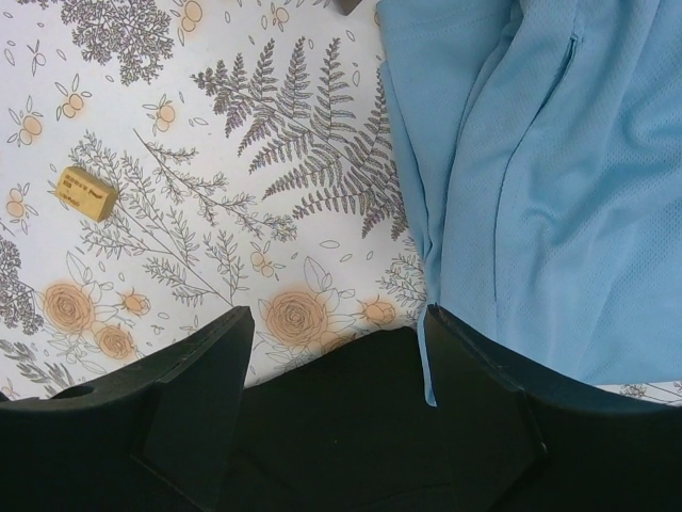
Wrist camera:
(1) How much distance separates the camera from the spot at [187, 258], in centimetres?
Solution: 28.2 centimetres
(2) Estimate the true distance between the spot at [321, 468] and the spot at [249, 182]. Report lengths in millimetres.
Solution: 202 millimetres
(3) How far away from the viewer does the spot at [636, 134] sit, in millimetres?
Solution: 198 millimetres
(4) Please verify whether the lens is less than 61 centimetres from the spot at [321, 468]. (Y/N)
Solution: Y
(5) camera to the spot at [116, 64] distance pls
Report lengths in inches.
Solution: 9.9 inches
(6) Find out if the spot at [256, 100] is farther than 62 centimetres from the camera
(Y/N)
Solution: N
